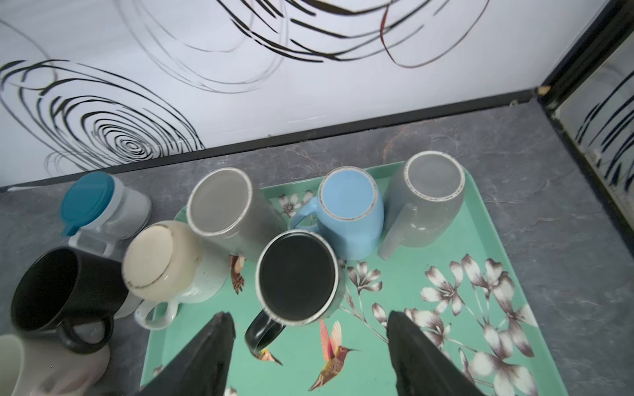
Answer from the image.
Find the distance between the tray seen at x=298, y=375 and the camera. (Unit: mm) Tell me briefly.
The distance from the camera to the tray seen at x=298, y=375 is 254mm.
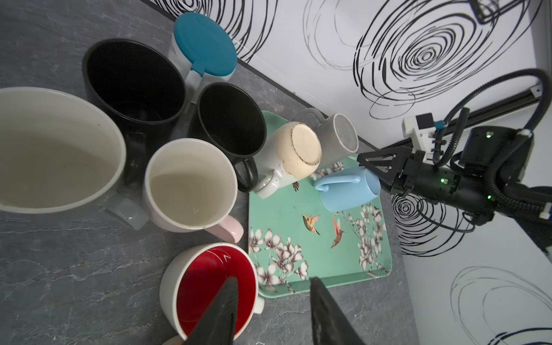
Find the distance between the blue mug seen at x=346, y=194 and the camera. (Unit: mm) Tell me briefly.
The distance from the camera to the blue mug seen at x=346, y=194 is 392mm.
